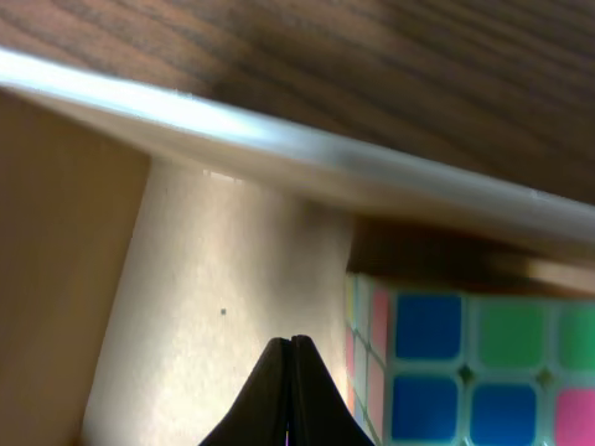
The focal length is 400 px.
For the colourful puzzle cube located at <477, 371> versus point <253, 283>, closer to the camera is the colourful puzzle cube located at <477, 371>.
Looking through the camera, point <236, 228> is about 14.8 cm away.
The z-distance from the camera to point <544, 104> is 15.3 cm.
